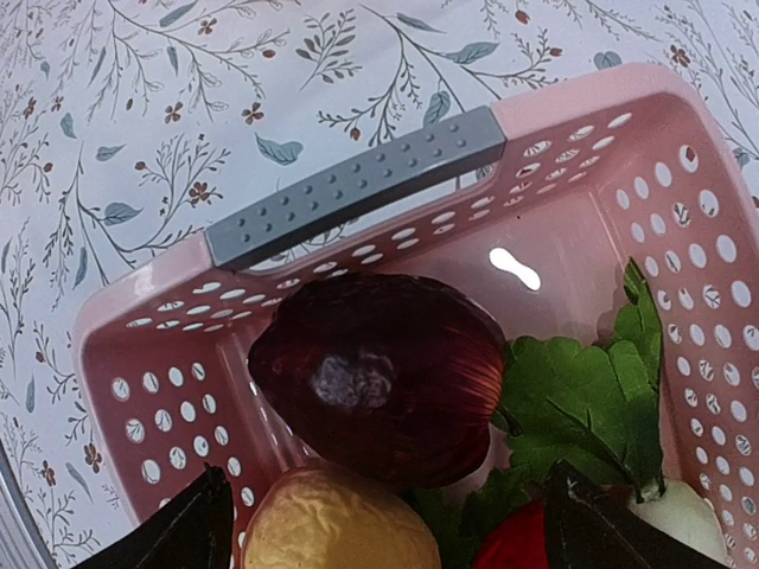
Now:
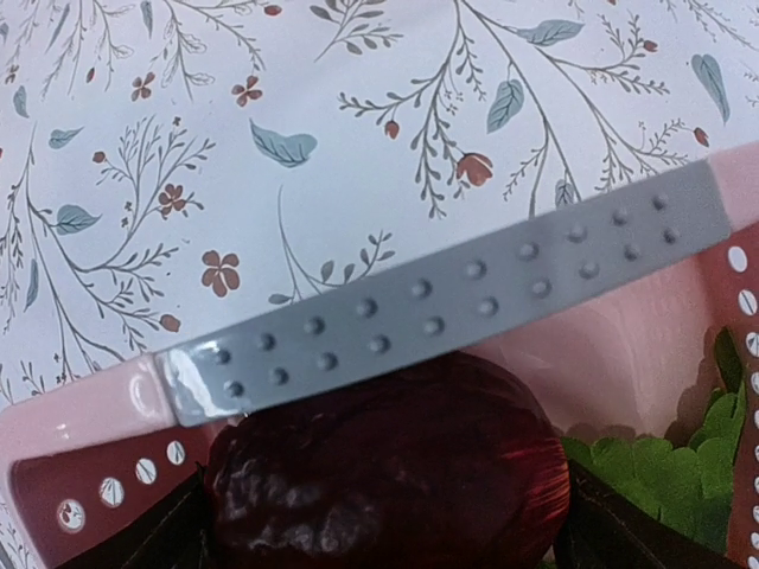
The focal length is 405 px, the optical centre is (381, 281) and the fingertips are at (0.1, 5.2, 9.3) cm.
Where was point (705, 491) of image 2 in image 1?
[625, 391]
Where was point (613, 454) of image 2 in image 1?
[529, 351]
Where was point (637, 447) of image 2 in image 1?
[549, 344]
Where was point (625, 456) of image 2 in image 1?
[539, 353]
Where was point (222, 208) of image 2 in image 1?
[236, 196]
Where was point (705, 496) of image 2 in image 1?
[626, 396]
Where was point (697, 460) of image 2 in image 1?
[609, 360]
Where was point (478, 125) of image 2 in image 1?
[416, 125]
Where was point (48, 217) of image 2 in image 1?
[96, 213]
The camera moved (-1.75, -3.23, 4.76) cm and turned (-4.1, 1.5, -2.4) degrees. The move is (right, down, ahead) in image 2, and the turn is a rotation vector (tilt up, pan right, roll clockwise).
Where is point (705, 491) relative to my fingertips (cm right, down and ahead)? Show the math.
Match in image 1: (625, 391)
Lens distortion: too large to triangulate
Depth by eye ≈ 9.2 cm
Right of the camera ≈ 10.9 cm
Down from the camera ≈ 7.0 cm
From the fingertips = (right, down, depth) - fingertips = (10.9, 7.0, 9.2) - (0.1, 5.2, 9.3) = (10.8, 1.8, -0.1) cm
Is that point where the fingertips would close? no
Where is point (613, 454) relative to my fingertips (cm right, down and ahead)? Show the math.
Match in image 1: (529, 351)
Lens distortion: too large to triangulate
Depth by eye ≈ 10.1 cm
Right of the camera ≈ 7.0 cm
Down from the camera ≈ 5.2 cm
From the fingertips = (right, down, depth) - fingertips = (7.0, 5.2, 10.1) - (0.1, 5.2, 9.3) = (6.9, 0.0, 0.8) cm
Is that point where the fingertips would close? no
